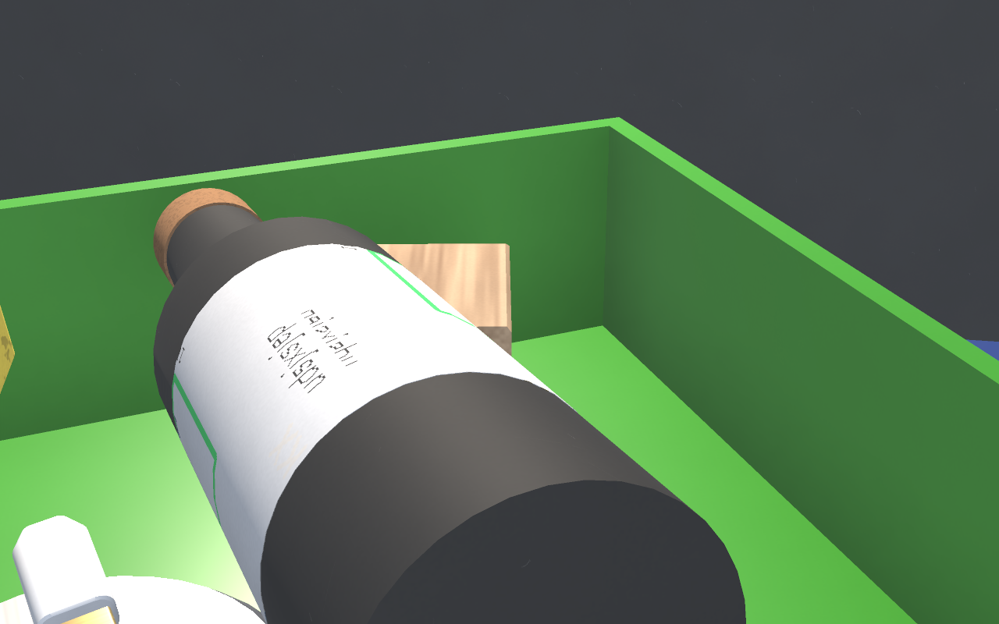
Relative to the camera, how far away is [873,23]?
0.656 m

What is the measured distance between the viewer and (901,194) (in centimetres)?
69.2

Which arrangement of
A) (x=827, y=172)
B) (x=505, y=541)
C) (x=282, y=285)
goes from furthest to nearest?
1. (x=827, y=172)
2. (x=282, y=285)
3. (x=505, y=541)

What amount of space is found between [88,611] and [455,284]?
14.1cm

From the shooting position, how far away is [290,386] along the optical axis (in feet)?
0.716

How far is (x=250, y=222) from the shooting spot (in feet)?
1.128

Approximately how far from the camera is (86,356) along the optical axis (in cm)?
40.1

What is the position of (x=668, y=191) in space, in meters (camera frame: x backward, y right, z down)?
(-0.406, 0.051, -0.036)

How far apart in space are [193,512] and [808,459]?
16.6cm

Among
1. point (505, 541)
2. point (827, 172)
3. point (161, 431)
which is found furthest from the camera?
point (827, 172)

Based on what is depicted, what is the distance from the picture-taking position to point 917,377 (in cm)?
30.9

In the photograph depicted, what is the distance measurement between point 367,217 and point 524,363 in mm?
72

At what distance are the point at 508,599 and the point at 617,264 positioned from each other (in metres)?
0.282

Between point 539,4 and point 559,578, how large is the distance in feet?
1.758

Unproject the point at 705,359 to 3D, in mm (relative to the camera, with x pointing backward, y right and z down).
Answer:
(-402, 61, 14)

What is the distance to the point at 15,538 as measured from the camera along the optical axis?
35.7cm

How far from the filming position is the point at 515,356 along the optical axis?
17.61 inches

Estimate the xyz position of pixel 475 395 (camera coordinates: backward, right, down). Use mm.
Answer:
(-198, -3, 12)

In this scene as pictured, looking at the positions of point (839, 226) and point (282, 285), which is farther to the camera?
point (839, 226)

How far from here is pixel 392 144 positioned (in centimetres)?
72.1

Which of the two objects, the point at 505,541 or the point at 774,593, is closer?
the point at 505,541

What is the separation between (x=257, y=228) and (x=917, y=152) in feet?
1.570

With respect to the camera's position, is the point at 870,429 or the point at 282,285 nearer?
the point at 282,285
